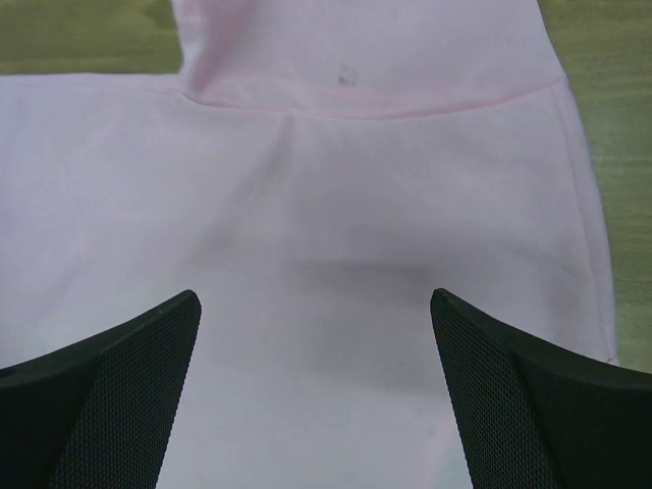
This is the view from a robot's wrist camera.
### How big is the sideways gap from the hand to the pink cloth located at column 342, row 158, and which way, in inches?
The left/right gap between the gripper fingers and the pink cloth measures 0.5 in right.

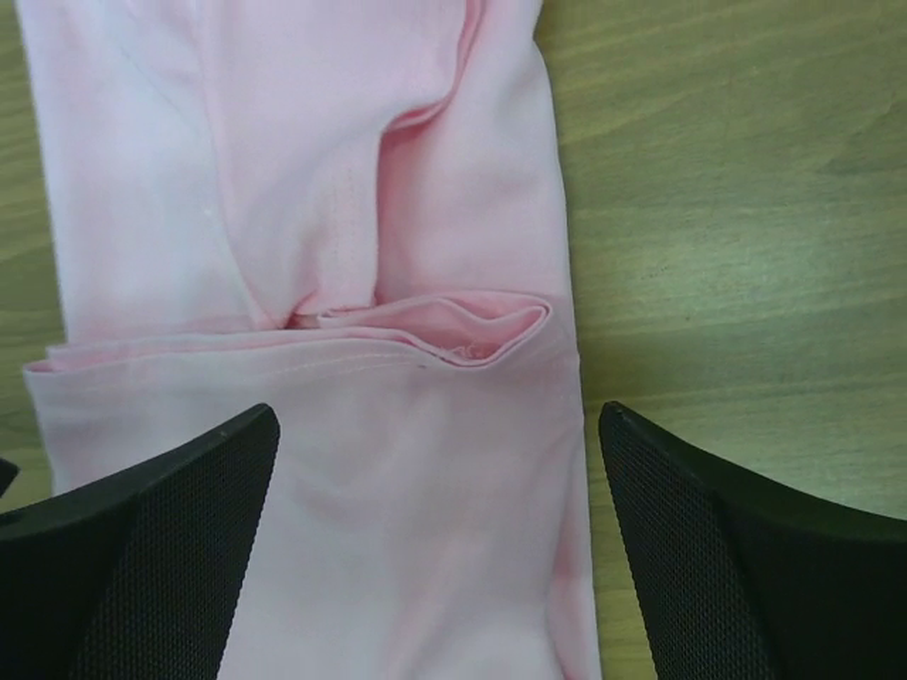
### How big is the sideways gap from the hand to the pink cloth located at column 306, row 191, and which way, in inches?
The left/right gap between the gripper fingers and the pink cloth measures 1.8 in left.

